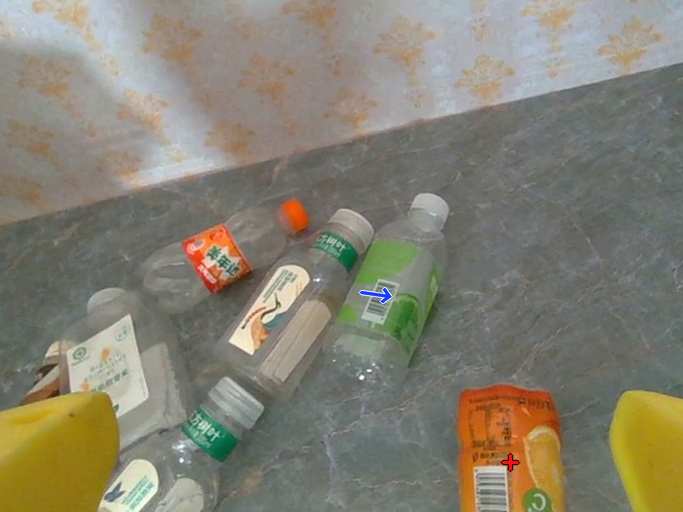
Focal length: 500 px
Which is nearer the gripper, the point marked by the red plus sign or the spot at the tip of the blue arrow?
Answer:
point marked by the red plus sign
